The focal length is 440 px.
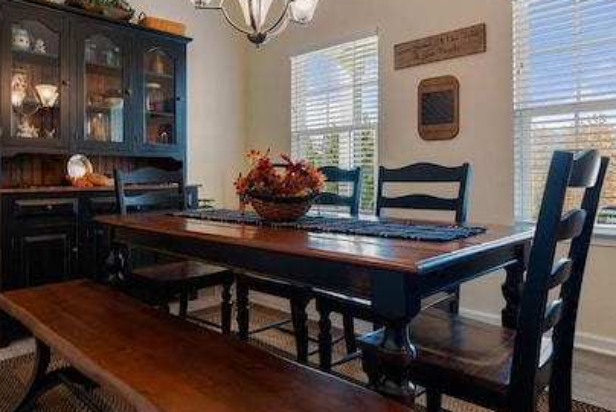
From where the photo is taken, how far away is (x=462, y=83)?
10.4 ft

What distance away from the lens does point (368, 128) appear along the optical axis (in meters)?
3.70

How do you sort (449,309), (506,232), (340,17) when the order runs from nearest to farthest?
(506,232), (449,309), (340,17)

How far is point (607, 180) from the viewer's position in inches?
111

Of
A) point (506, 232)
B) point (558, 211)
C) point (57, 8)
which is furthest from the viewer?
point (57, 8)

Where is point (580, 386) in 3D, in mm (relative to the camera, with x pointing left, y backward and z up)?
(-1282, -2411, -846)

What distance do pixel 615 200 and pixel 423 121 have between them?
1216mm

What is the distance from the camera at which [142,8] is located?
357 cm

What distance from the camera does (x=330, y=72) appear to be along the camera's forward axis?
3884 millimetres

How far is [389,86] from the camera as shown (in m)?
3.50

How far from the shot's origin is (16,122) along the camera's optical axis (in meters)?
2.64

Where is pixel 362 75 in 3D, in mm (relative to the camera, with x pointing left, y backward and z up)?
(-438, -3691, 1101)

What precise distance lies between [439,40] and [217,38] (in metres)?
2.16

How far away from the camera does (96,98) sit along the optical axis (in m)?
3.09

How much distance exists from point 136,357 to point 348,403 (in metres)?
0.63

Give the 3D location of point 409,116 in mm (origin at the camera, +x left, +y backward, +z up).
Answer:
(-752, -3430, 692)

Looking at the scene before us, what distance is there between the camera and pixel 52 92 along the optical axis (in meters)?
2.77

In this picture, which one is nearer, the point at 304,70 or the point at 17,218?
the point at 17,218

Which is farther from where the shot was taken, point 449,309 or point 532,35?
point 532,35

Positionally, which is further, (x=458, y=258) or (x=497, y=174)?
(x=497, y=174)

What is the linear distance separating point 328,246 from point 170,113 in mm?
2663

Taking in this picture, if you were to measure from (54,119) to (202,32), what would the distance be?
5.93 ft

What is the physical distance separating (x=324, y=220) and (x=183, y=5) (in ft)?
9.90
